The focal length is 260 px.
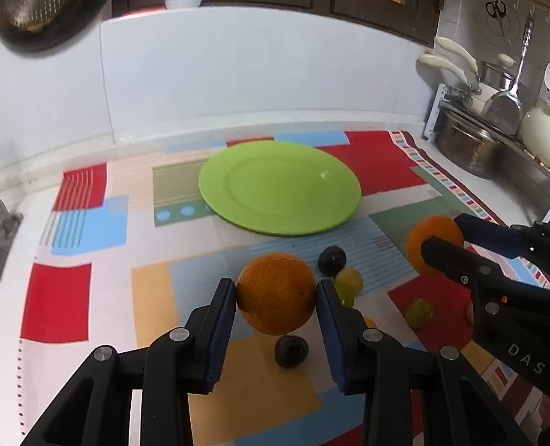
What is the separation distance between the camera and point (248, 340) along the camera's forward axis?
0.663 feet

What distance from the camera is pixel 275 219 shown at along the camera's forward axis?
30.3cm

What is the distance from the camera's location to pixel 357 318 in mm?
87

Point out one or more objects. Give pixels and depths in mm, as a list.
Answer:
- yellow-green fruit (350, 282): 231 mm
- patterned cloth (77, 224): 275 mm

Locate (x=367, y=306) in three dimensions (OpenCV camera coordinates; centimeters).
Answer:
(8.9, 8.1, 23.4)

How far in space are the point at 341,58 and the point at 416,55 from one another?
0.221 metres

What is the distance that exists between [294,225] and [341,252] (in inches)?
2.47

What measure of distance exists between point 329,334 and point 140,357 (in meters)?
0.066

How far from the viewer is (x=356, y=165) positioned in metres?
0.438

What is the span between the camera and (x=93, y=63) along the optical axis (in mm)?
263

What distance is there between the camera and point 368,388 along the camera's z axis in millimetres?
64

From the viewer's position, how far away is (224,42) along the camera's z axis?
1.077ft

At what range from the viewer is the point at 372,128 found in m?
0.530

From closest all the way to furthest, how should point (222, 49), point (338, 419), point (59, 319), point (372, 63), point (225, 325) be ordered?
point (225, 325) → point (338, 419) → point (59, 319) → point (222, 49) → point (372, 63)

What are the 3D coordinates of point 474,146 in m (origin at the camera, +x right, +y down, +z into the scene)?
(0.457, -0.173, 0.455)

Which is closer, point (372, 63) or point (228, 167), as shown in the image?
point (228, 167)

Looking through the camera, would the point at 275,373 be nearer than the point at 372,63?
Yes

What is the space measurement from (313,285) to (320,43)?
0.436m
